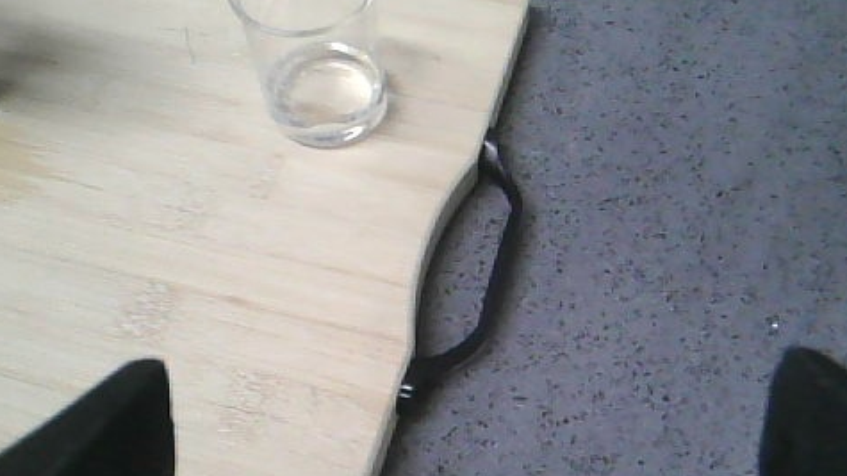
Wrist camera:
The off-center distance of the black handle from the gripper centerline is 0.6 inches left.
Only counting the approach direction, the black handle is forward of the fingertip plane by 5.3 inches.
